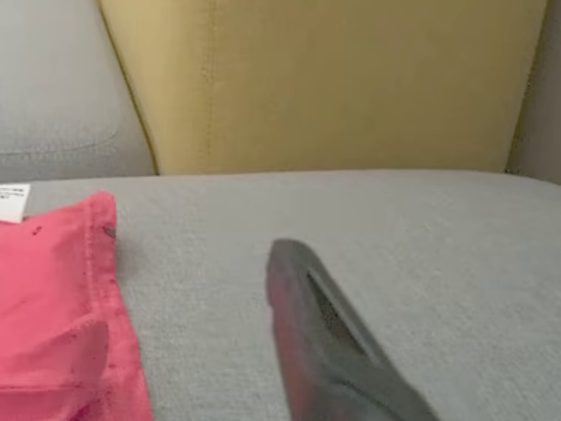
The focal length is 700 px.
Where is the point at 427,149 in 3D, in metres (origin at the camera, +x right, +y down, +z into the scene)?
(0.122, -0.053, 0.645)

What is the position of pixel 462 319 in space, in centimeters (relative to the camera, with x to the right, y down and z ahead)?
(8.0, 5.0, 34.4)

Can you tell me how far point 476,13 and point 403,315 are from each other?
0.343 meters

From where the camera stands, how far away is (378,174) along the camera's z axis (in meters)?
0.535

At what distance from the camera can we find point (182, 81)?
0.606 metres

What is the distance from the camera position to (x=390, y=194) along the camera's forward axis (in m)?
0.482

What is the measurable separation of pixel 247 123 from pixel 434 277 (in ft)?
0.856

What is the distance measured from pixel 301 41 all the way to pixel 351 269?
0.827 feet

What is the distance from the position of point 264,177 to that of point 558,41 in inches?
12.39

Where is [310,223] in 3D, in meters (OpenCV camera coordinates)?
(0.016, 0.008, 0.419)

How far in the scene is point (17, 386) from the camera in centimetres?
21.6

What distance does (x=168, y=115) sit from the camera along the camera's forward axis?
2.119 feet

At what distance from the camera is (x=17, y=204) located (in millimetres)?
357

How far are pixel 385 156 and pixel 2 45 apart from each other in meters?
0.468

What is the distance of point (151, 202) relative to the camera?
0.426 meters

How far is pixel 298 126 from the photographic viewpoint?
0.597m

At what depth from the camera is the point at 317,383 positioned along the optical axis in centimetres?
8.8
